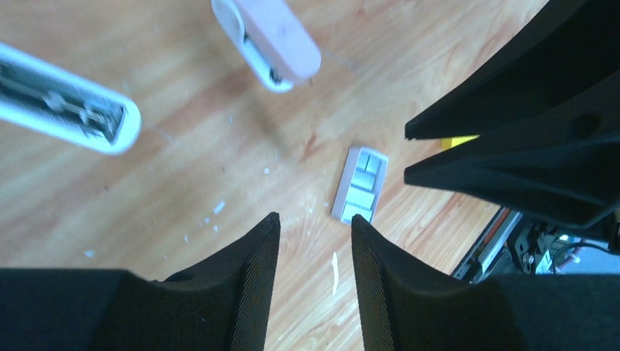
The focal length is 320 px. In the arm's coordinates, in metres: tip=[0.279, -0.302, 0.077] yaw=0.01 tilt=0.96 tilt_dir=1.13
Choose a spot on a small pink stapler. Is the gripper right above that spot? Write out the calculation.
Small pink stapler: pixel (272, 40)
Going straight down, the gripper lands at: (260, 201)
Offset right in the image ≈ -0.010 m (measured in the arm's xy plane; from this camera angle, the point appears right of the landing spot)
Offset up in the image ≈ 0.089 m
Image right, in the arm's axes = (cos(yaw), sin(yaw)) = (cos(0.01), sin(0.01)) = (1.000, 0.010)
Image up, in the arm's axes = (-sin(yaw), cos(yaw)) = (-0.010, 1.000)
Move = offset right × image right + offset up × image up = -0.010 × (1.000, 0.010) + 0.089 × (-0.010, 1.000) = (-0.011, 0.089) m
Target = tip + move = (0.279, -0.302) + (-0.011, 0.089) = (0.268, -0.213) m
Length of the move = √((-0.011)² + 0.089²) = 0.090 m
Lined up (within 0.02 m)? 0.090 ≥ 0.02, so no
